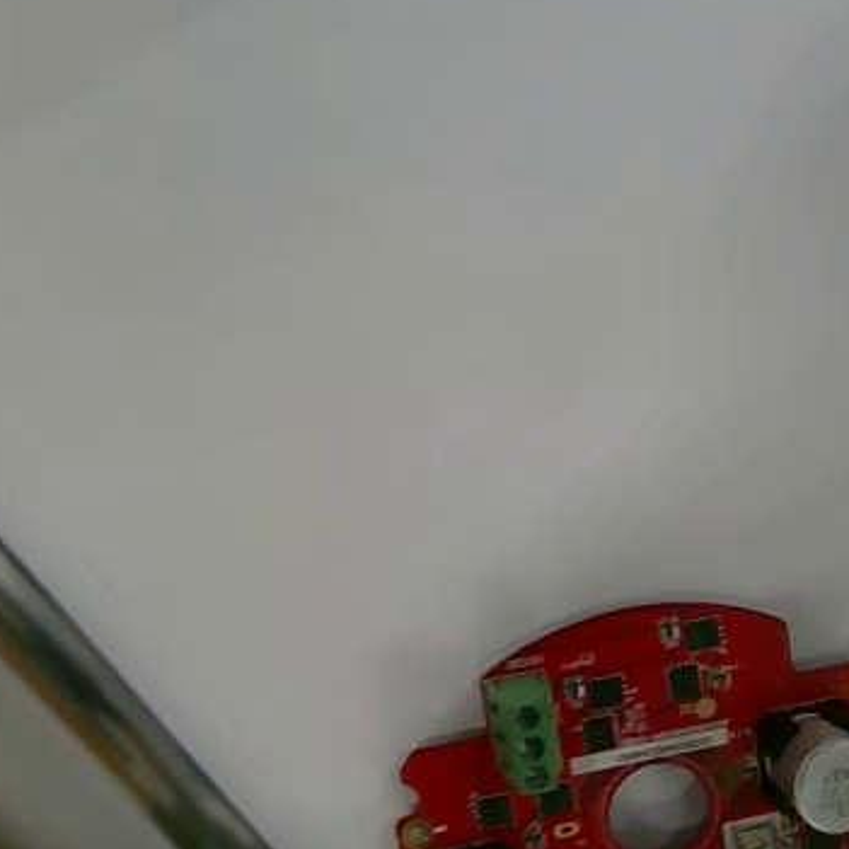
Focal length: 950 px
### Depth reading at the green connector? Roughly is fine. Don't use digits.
sixteen centimetres

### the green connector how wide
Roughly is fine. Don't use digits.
one centimetre

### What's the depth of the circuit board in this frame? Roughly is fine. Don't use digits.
sixteen centimetres

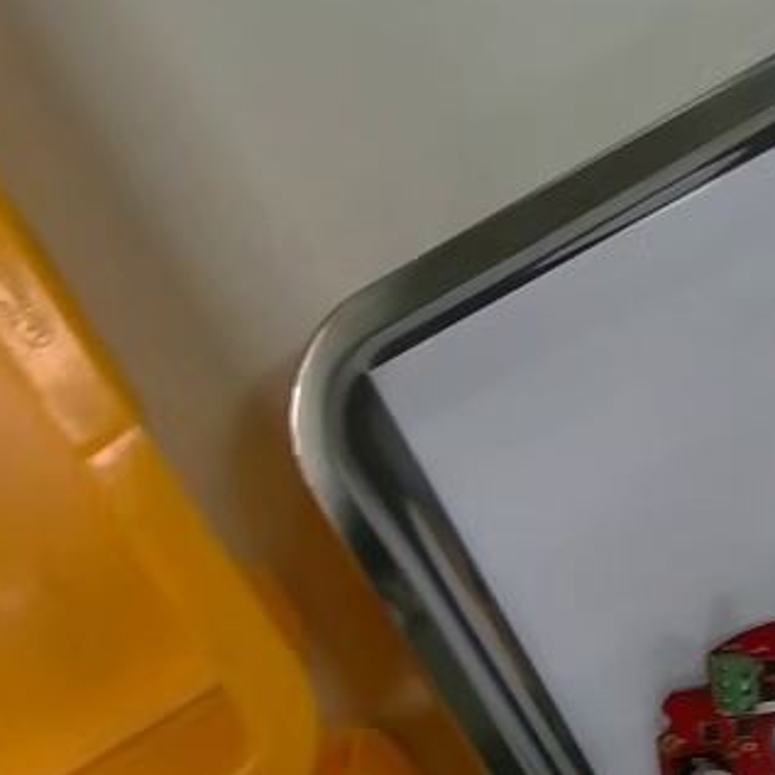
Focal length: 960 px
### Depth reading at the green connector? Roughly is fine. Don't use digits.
twenty-nine centimetres

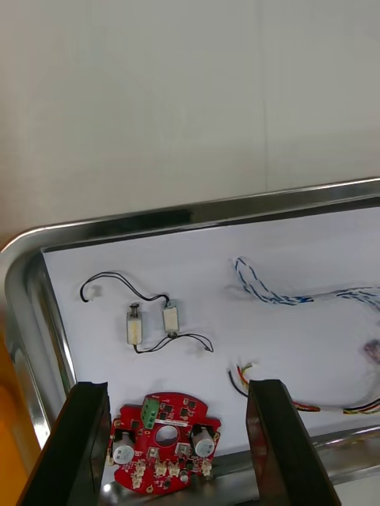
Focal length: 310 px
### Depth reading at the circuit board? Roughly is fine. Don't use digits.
twenty-five centimetres

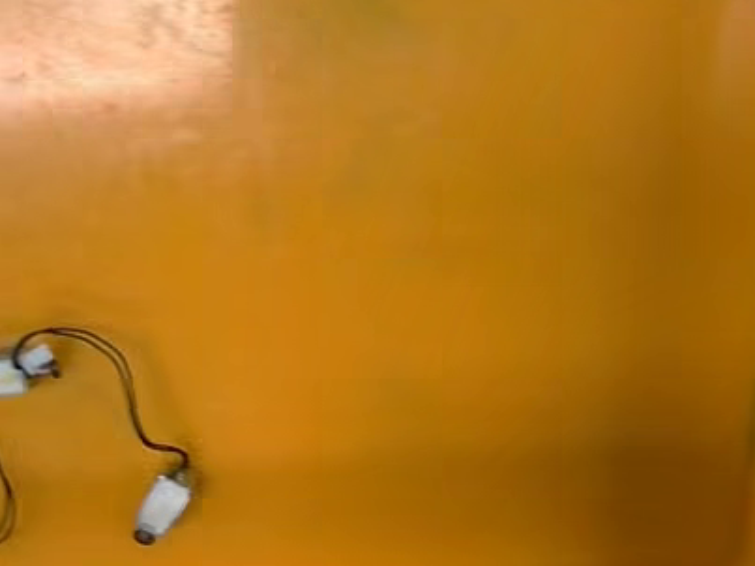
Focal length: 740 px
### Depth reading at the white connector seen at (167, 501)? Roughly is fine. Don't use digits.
twenty-three centimetres

